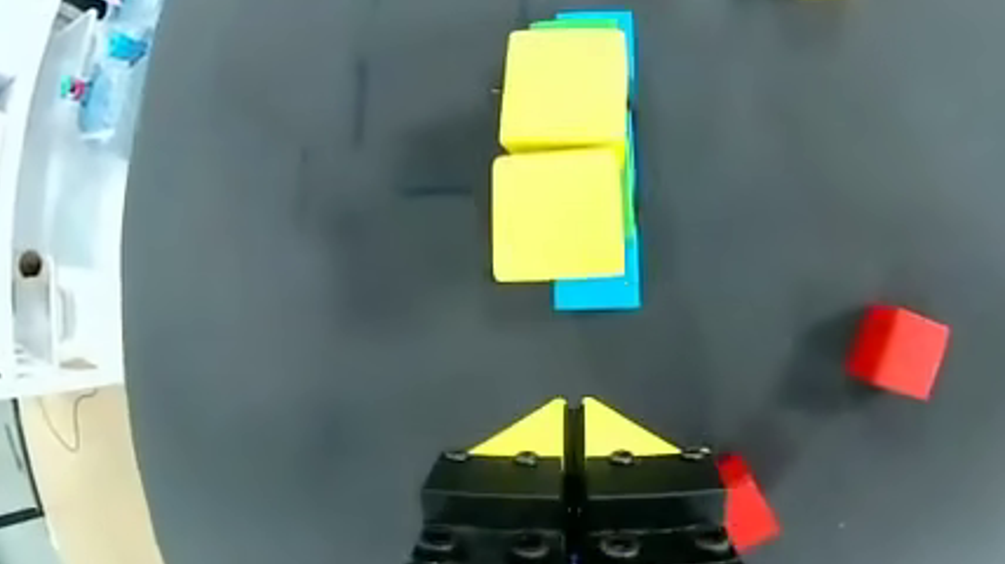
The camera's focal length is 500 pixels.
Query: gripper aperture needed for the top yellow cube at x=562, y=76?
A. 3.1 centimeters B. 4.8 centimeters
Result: A
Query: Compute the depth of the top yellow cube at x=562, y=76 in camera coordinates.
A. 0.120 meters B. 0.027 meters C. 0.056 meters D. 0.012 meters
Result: A
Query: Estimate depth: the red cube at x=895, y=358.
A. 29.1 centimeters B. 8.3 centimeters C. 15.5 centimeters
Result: C
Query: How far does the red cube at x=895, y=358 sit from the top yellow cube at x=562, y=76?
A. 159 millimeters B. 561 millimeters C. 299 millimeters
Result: A
